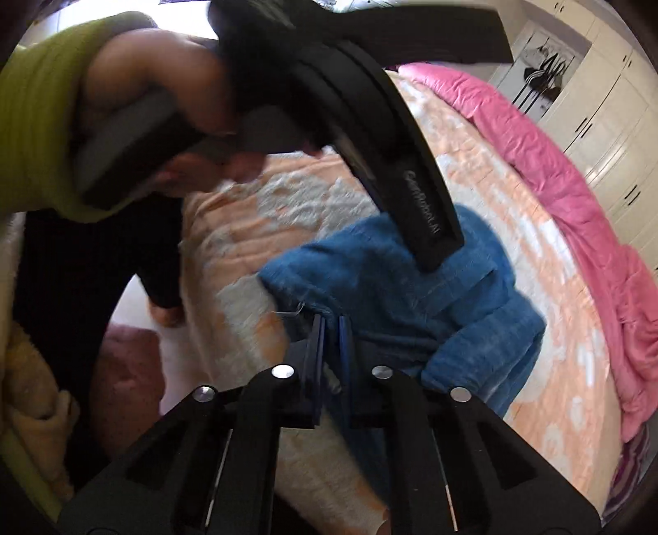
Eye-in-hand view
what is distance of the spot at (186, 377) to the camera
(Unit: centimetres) 46.5 cm or so.
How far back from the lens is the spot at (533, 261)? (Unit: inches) I'd estimate 12.5 in.
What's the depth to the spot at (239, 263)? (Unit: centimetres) About 17.2 cm.
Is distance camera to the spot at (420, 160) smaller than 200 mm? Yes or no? yes
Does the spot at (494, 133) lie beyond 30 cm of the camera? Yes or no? yes
